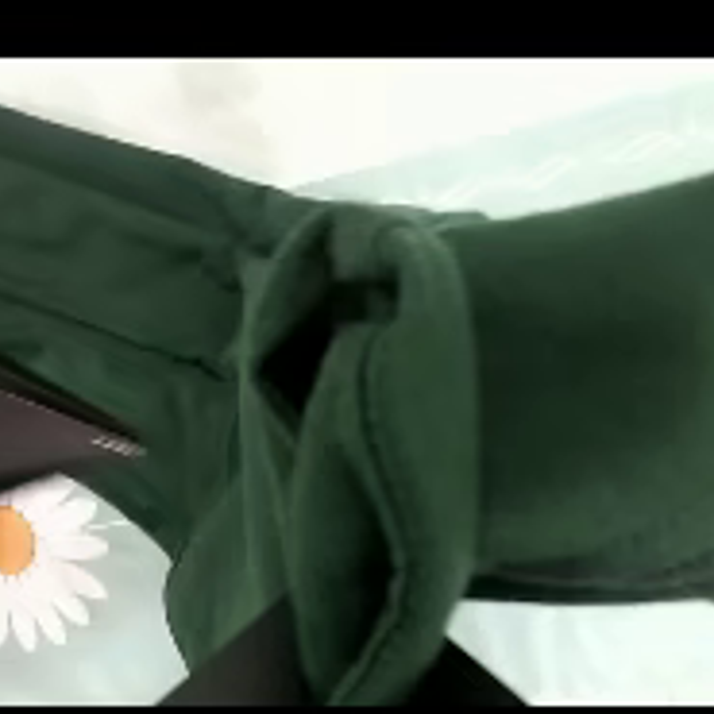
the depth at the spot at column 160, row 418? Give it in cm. 42.2 centimetres
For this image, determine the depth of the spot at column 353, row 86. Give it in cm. 39.0 centimetres
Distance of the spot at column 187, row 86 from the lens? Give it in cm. 40.7 centimetres
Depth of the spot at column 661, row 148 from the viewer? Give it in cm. 36.7 centimetres
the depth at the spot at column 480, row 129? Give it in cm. 38.1 centimetres
